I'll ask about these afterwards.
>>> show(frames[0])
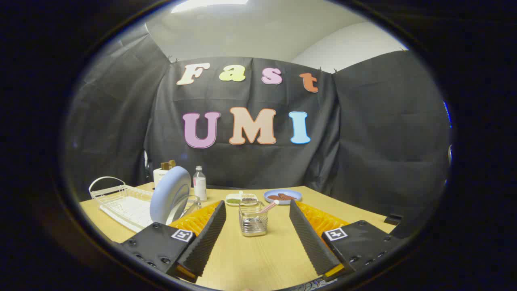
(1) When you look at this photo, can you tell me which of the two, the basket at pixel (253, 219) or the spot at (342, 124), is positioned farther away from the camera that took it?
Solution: The spot at (342, 124) is further away.
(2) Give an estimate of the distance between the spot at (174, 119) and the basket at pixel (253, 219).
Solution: ~98.0 centimetres
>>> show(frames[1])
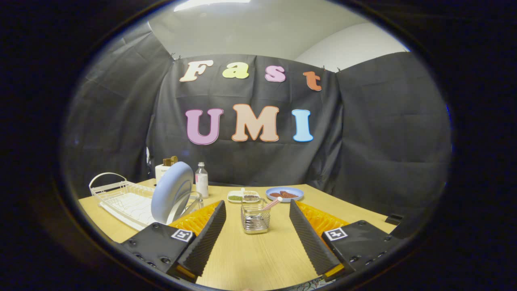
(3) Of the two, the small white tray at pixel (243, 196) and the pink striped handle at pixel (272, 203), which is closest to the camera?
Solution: The pink striped handle, by the look of it.
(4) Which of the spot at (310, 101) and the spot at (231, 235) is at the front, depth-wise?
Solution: The spot at (231, 235) is nearer the lens.
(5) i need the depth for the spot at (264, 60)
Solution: Somewhere near 97.1 centimetres.
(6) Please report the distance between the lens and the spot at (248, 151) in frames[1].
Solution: I'd say 100.1 centimetres.
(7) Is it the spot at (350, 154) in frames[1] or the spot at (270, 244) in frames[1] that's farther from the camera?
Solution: That would be the spot at (350, 154) in frames[1].
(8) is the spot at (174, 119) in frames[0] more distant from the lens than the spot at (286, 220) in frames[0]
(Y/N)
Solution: Y
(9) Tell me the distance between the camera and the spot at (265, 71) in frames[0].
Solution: 99.6 centimetres from the camera.
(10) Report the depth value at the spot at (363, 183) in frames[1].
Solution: Around 73.7 centimetres.
